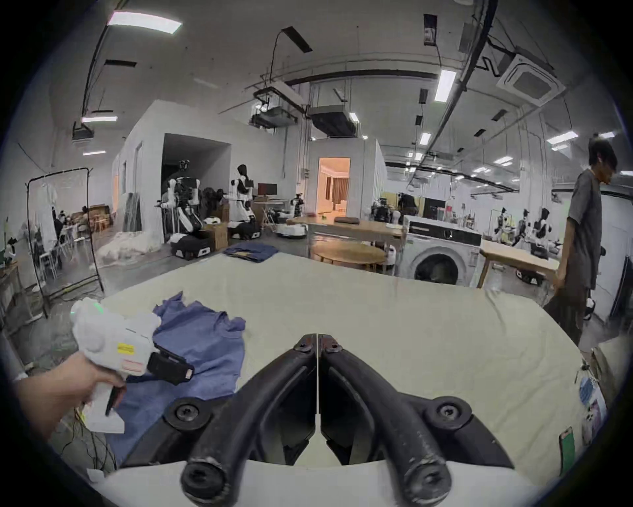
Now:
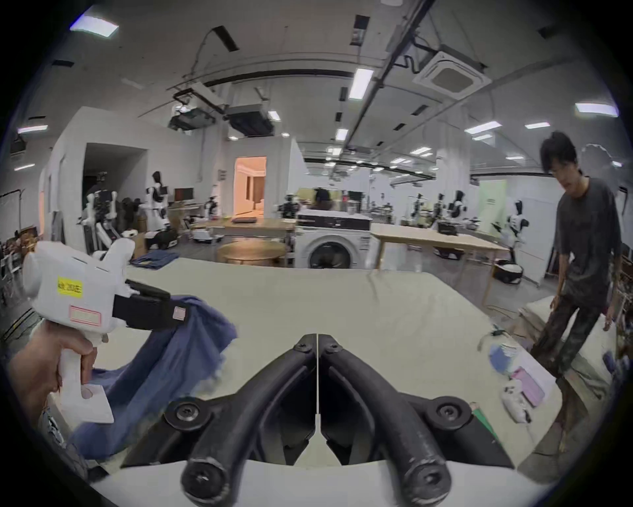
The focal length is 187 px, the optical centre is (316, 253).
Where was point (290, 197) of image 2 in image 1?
[383, 201]
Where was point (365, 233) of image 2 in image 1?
[475, 248]
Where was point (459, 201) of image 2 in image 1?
[544, 220]
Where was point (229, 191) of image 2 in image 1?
[313, 190]
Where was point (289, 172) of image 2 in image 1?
[374, 175]
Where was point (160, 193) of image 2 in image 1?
[246, 185]
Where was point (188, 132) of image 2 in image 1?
[270, 130]
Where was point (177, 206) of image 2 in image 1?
[261, 199]
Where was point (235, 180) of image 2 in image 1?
[318, 180]
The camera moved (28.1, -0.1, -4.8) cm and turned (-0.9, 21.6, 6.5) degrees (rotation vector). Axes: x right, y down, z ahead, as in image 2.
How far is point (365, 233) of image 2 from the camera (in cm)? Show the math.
Match in image 1: (475, 248)
Lens distortion: too large to triangulate
Depth: about 140.6 cm
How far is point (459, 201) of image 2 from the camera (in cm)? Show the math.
Match in image 1: (544, 220)
Lens distortion: too large to triangulate
Depth: about 322.5 cm
